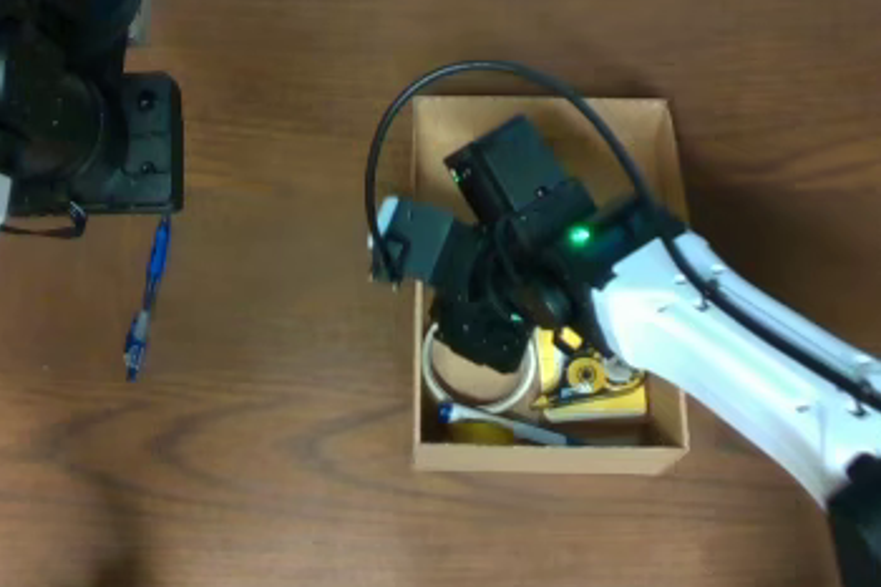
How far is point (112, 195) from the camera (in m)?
0.56
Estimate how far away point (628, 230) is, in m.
0.61
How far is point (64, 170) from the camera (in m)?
0.52
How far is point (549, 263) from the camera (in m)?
0.62
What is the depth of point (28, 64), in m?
0.41
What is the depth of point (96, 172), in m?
0.54
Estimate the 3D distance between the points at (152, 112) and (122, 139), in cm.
2.1
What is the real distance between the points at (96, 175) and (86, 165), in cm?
1.7
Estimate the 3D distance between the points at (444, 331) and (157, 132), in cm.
27.4
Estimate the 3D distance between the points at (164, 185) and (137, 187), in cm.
1.4
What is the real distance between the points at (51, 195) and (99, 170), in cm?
3.7
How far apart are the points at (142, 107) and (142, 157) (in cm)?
2.5
